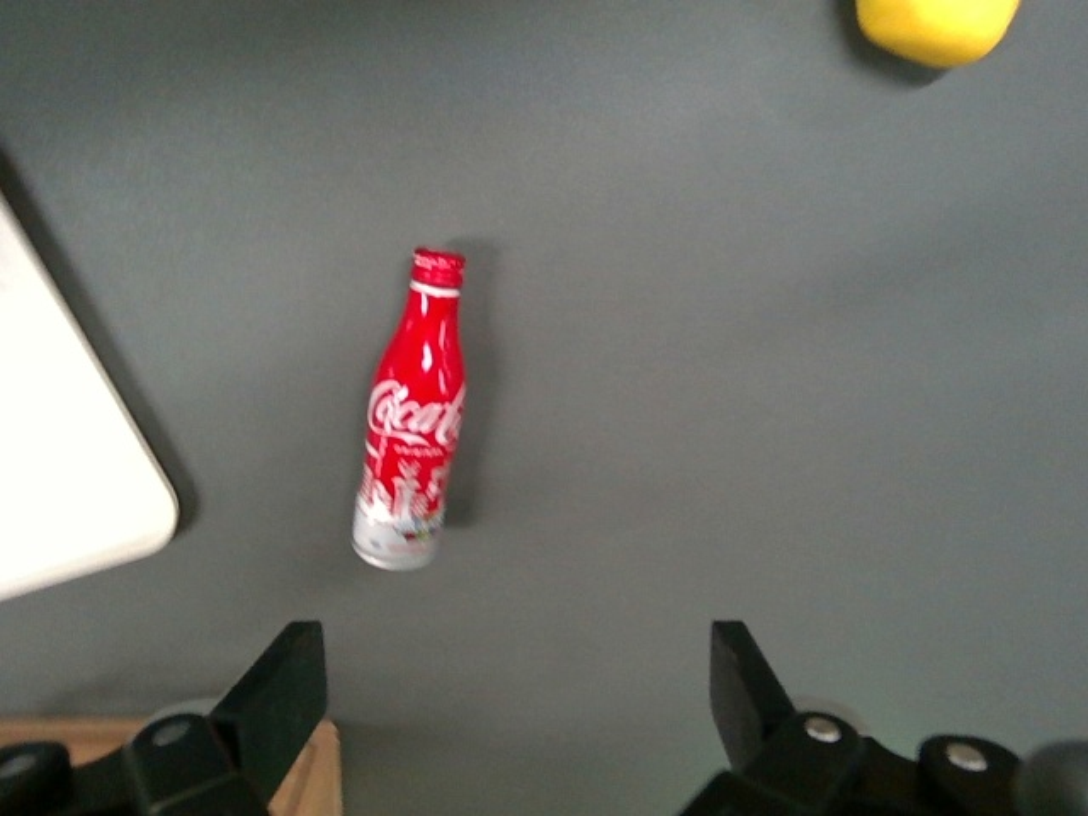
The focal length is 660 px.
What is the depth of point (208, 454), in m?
0.41
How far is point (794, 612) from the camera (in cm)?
48.2
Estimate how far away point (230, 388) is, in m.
0.39
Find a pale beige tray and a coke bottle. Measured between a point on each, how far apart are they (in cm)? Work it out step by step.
Pale beige tray: pixel (67, 444), depth ≈ 39.0 cm
Coke bottle: pixel (412, 419), depth ≈ 34.9 cm
Gap in the image plane ≈ 21.8 cm
Depth gap = 39.0 − 34.9 = 4.1 cm
Total distance = √(gap in the image plane² + depth gap²) = √(21.8² + 4.1²) = 22.2 cm
